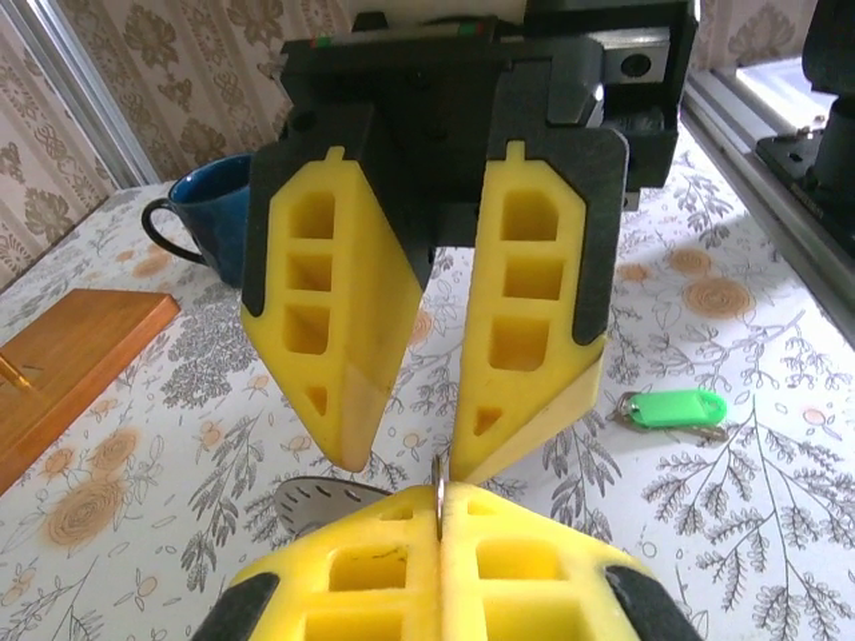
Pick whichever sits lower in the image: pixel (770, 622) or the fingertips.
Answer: Pixel (770, 622) is lower in the image.
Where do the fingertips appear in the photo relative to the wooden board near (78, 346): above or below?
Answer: The fingertips appear below the wooden board near (78, 346) in the photo.
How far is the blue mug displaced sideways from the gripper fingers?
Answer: 17.6 centimeters left, approximately.
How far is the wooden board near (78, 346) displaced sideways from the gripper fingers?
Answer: 27.7 centimeters left, approximately.
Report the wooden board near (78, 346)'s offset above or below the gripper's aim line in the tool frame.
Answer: It's 12.0 centimeters down.
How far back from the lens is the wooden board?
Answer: Somewhere near 39.9 centimeters.
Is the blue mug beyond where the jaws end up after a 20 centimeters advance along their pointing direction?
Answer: Yes
